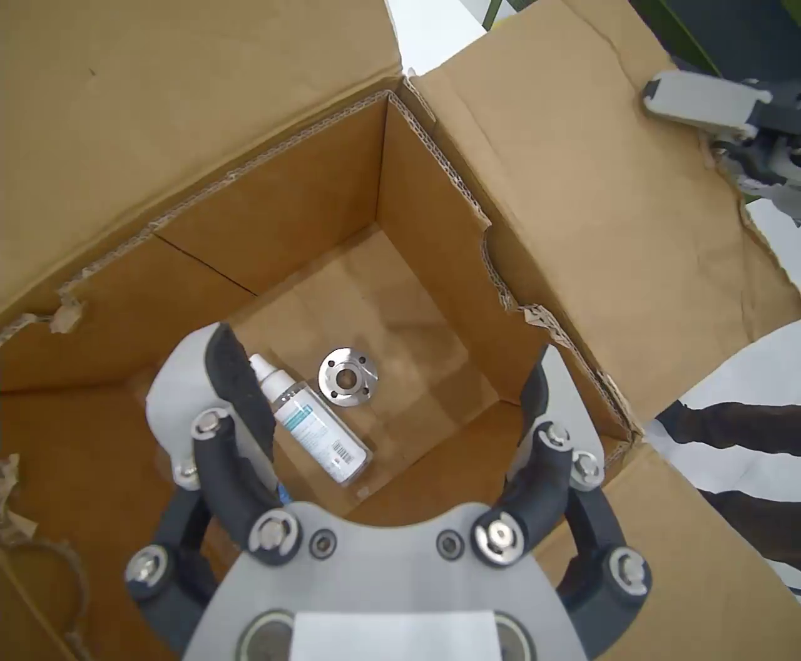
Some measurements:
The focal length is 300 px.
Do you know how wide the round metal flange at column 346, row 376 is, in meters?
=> approx. 0.056 meters
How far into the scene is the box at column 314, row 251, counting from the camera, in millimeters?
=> approx. 278 millimeters
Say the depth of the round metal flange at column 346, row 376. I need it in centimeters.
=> approx. 28.8 centimeters
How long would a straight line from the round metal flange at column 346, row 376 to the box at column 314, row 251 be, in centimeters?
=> approx. 12.2 centimeters
